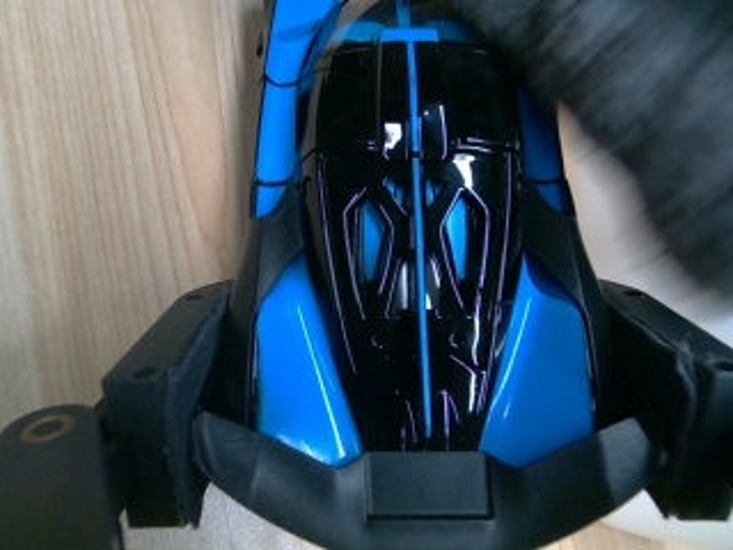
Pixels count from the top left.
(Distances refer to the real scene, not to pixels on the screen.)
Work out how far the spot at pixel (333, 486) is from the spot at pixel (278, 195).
Around 4.8 centimeters

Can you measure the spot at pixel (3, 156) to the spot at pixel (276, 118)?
Around 4.9 centimeters

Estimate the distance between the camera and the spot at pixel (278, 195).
Around 8.6 centimeters

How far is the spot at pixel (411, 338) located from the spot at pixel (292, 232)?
Around 2.7 centimeters

